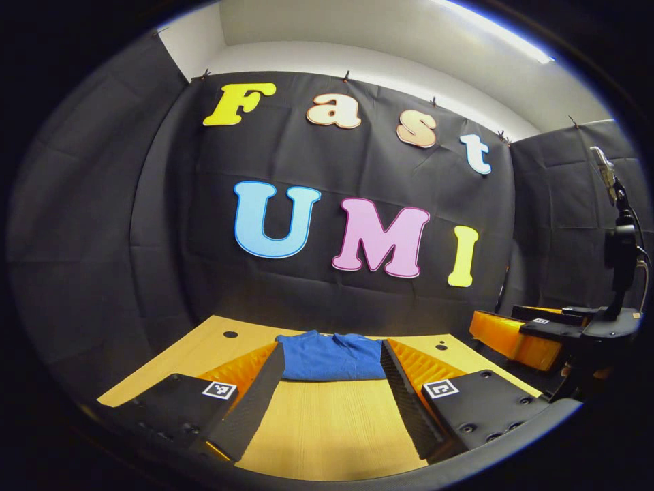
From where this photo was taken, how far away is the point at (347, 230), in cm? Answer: 80.0
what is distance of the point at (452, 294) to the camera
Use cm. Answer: 79.4
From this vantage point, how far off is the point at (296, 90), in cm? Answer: 72.7
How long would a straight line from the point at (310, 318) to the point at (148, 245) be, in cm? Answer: 76.6
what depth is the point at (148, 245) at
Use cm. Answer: 67.2
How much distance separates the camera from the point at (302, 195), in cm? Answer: 78.1
